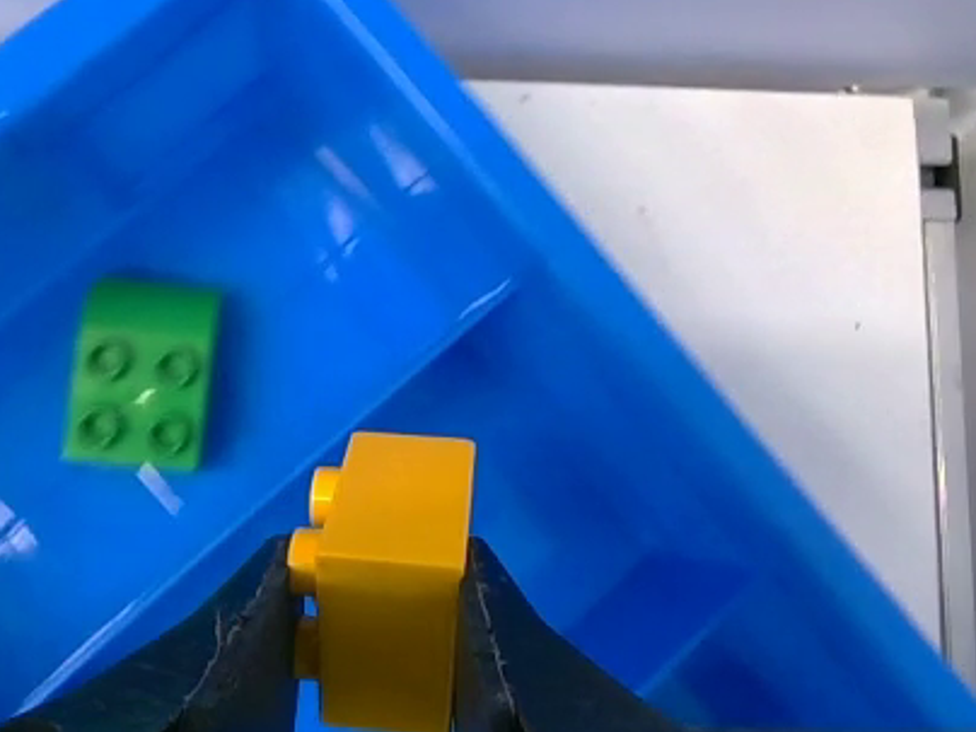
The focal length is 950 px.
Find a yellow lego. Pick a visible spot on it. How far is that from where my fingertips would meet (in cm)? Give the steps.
Where the fingertips would meet: at (376, 560), depth ≈ 14.9 cm
Yellow lego: at (382, 554), depth ≈ 12.3 cm
Forward = object depth - fingertip depth = 12.3 - 14.9 = -2.6 cm
Right of the fingertips ≈ 0.2 cm
Down from the fingertips ≈ -0.4 cm
Distance = √(forward² + right² + down²) = √((-2.6)² + 0.2² + (-0.4)²) = 2.6 cm
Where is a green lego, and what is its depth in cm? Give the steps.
Pixel: (146, 337)
Opposite edges: (131, 464), (153, 284)
Size in the image = √((153 - 131)² + (464 - 284)²) = 181 px
Real size ≈ 4.5 cm
Depth = focal length × real size / size in the image = 950 × 4.5 / 181 = 23.6 cm
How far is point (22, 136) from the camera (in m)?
0.17
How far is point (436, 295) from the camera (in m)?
0.25
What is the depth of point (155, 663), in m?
0.09
